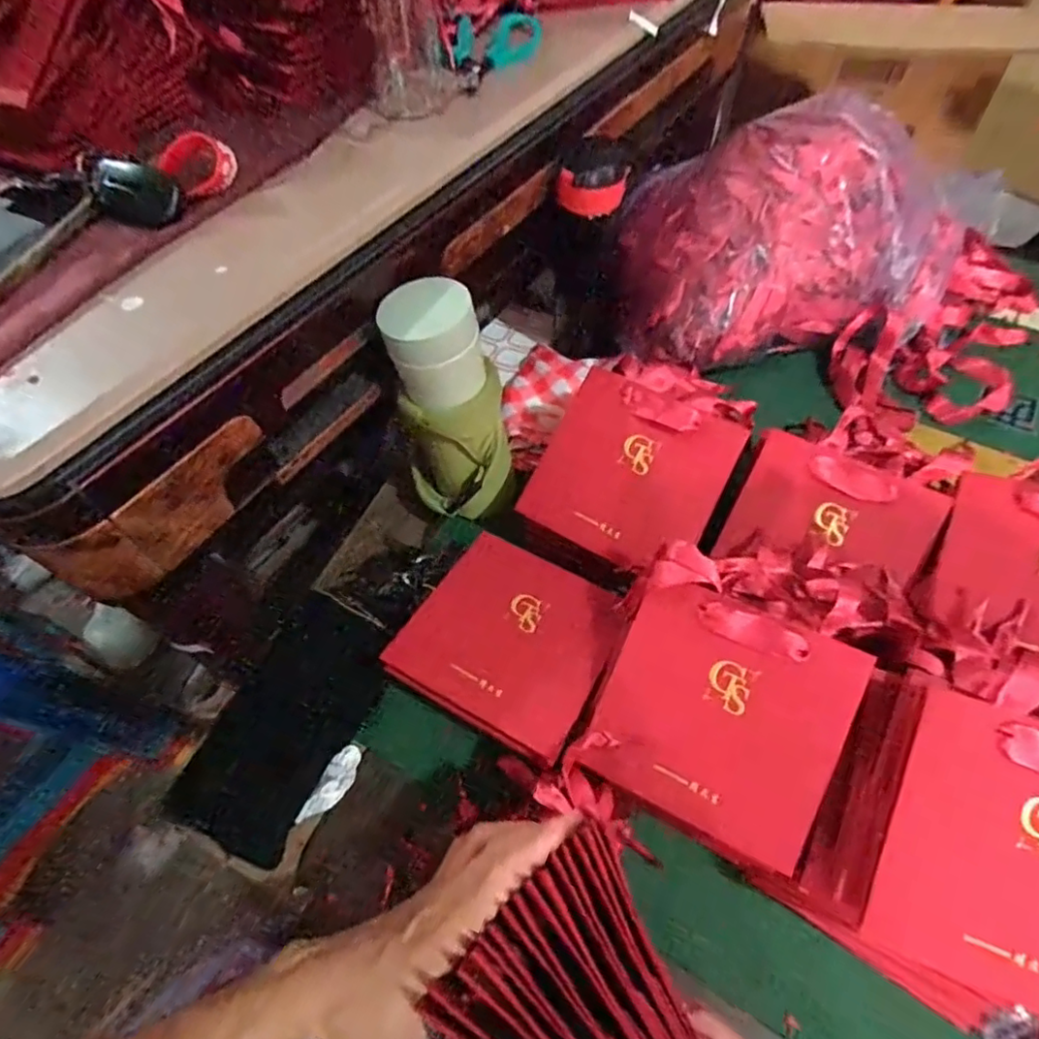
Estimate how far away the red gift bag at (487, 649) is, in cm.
44.6
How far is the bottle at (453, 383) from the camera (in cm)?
49.9
